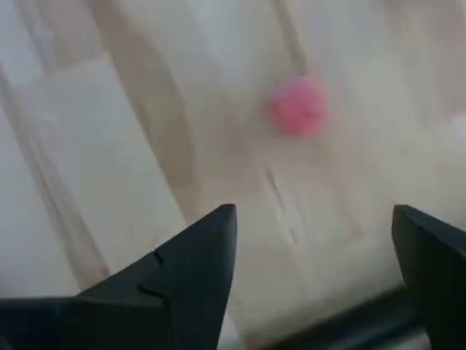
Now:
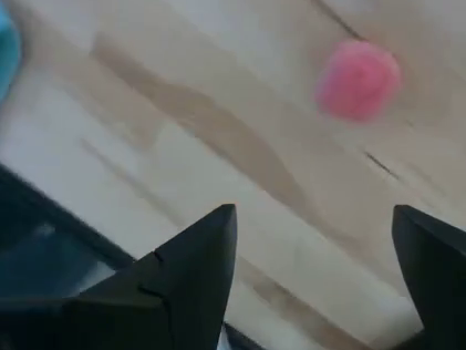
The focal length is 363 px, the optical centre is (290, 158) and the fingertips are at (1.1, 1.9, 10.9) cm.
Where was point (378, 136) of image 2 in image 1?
[289, 161]
